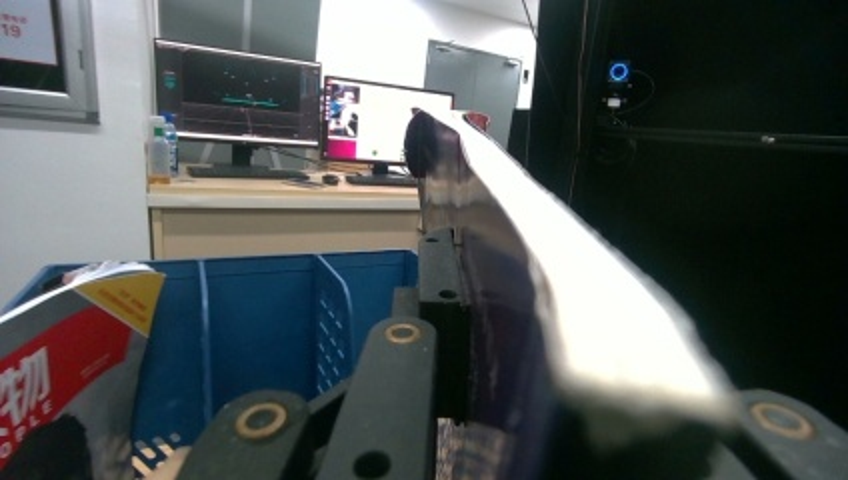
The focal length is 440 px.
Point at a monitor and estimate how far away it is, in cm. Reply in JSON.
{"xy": [239, 97], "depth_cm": 169.9}
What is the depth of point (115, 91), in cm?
117.9
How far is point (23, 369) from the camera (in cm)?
19.5
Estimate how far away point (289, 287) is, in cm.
33.7
